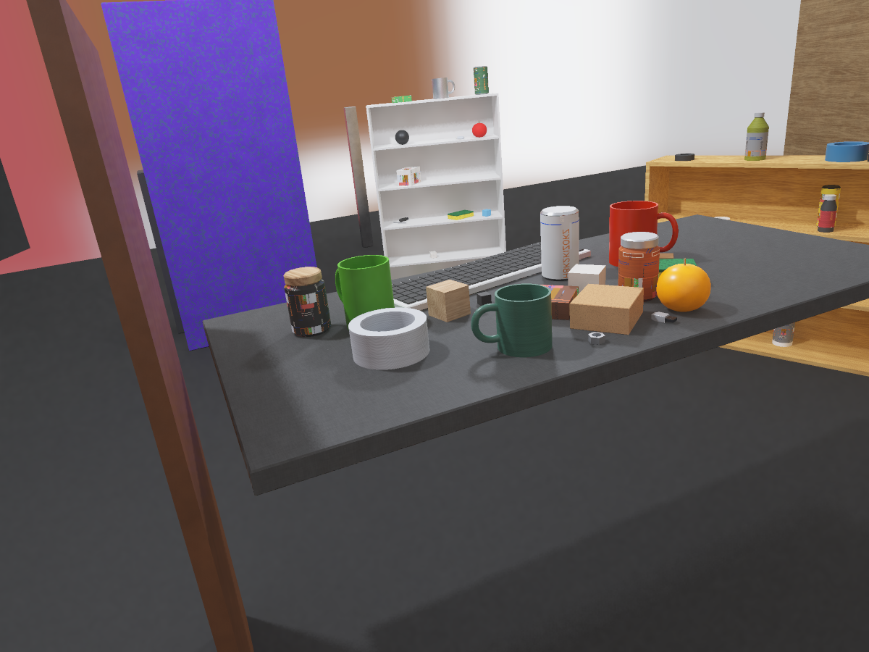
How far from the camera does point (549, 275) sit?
109.2 cm

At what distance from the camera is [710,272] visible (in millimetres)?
1063

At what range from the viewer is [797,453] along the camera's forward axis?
1644mm

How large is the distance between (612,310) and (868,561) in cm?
94.5

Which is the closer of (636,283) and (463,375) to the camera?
(463,375)

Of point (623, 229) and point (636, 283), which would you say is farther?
point (623, 229)

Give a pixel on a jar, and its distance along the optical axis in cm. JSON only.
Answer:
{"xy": [307, 301], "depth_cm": 91.8}

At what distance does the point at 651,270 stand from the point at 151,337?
70.9 centimetres

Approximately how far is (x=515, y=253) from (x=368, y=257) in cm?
37.3

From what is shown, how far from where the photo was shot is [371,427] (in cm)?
67.1

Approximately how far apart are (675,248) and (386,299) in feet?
2.08

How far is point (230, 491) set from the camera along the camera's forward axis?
1.71m

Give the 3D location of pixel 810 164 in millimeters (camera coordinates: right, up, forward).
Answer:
(1171, 504, 1911)

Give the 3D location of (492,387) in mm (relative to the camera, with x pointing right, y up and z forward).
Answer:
(69, -74, 733)

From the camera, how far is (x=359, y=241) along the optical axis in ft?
14.69

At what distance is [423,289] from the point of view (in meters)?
1.06

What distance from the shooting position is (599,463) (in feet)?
5.52

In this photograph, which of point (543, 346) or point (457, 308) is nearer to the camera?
point (543, 346)
